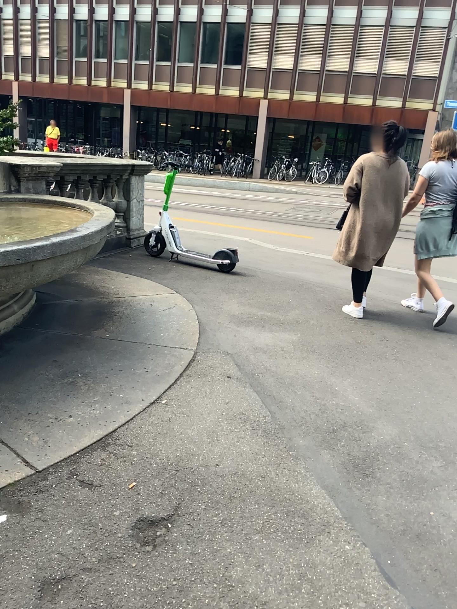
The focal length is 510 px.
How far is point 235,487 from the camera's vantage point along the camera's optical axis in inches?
86.6

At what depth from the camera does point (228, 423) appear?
8.86ft

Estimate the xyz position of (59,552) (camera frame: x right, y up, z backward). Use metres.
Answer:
(-0.59, -0.90, -1.79)

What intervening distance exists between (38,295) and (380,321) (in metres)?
2.99

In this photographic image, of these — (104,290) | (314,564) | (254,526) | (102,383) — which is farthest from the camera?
(104,290)

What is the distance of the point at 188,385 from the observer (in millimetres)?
3078

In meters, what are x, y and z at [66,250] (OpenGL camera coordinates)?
(-0.95, 0.28, -2.99)

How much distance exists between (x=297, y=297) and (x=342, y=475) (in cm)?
277

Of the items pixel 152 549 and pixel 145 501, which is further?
pixel 145 501

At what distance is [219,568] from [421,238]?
11.4ft

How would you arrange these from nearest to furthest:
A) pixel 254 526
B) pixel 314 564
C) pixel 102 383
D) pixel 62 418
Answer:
1. pixel 314 564
2. pixel 254 526
3. pixel 62 418
4. pixel 102 383

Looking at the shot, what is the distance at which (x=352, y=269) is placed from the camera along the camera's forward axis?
4461mm

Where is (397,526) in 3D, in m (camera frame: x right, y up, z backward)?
(0.69, -0.93, -2.06)

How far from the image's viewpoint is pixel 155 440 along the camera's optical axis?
2492 mm

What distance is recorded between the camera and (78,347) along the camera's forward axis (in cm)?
342

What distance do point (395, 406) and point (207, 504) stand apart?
144 centimetres

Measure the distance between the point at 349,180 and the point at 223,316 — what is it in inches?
61.5

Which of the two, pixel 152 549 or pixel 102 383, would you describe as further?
pixel 102 383

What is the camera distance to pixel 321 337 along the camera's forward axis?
401 centimetres

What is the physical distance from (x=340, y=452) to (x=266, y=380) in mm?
803

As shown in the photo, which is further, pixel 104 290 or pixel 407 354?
pixel 104 290

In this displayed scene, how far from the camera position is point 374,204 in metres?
4.25

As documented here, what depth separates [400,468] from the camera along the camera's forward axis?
95.4 inches
